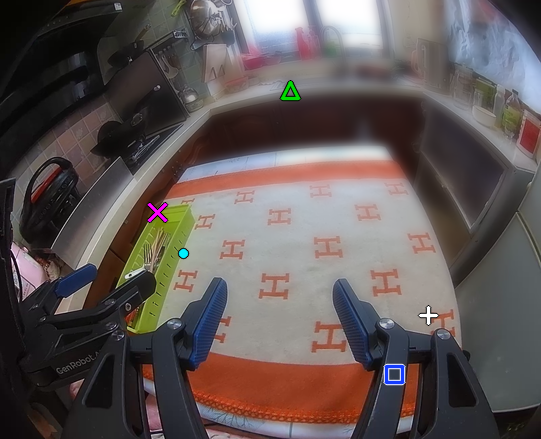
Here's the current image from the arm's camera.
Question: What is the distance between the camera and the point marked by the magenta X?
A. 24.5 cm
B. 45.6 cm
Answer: B.

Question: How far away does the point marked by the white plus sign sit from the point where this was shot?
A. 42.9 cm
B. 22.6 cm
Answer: B.

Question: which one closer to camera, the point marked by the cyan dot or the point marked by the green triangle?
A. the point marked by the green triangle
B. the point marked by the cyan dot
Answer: B.

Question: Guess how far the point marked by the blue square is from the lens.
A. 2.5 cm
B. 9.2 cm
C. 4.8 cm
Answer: C.

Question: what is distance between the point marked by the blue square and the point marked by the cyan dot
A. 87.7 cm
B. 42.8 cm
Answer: B.

